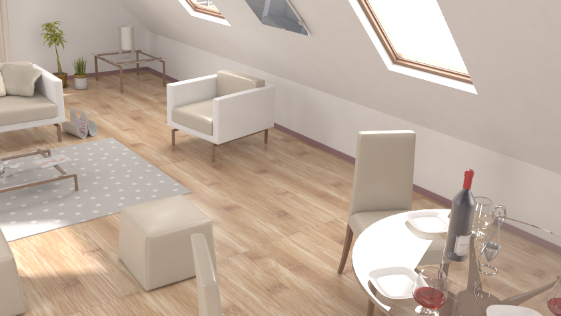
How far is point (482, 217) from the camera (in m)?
2.863
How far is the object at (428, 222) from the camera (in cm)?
301.7
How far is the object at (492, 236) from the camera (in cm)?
258.6
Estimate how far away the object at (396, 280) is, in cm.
248.5
